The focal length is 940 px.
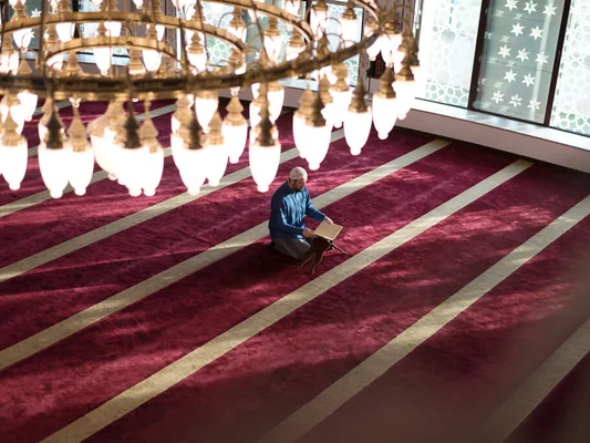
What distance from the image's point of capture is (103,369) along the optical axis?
5544mm

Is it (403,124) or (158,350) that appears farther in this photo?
(403,124)

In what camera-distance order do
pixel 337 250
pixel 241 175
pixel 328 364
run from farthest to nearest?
pixel 241 175
pixel 337 250
pixel 328 364

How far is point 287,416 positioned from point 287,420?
0.03m

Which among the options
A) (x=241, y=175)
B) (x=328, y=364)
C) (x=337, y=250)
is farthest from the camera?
(x=241, y=175)

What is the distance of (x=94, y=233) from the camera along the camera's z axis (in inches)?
282

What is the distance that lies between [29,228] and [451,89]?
4.56 metres

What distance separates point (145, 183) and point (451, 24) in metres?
7.09

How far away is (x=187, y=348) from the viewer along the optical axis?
19.0 ft

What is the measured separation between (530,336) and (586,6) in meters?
3.86

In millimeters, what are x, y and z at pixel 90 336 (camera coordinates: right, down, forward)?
(-1274, 713, 5851)

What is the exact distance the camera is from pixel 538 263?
22.9 feet

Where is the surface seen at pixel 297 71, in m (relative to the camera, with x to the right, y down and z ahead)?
(0.01, -0.49, 3.04)

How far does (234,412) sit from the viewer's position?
5235 mm

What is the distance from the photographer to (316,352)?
228 inches

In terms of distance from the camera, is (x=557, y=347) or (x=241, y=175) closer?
(x=557, y=347)

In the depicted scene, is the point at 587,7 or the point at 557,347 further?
the point at 587,7

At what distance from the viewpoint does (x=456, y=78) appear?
9.48 meters

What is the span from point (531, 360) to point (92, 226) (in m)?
3.47

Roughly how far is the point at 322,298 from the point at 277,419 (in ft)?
4.41

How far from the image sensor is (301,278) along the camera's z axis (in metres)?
6.63

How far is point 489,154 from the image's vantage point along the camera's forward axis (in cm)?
914

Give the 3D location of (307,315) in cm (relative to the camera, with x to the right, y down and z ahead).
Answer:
(8, 62, 618)
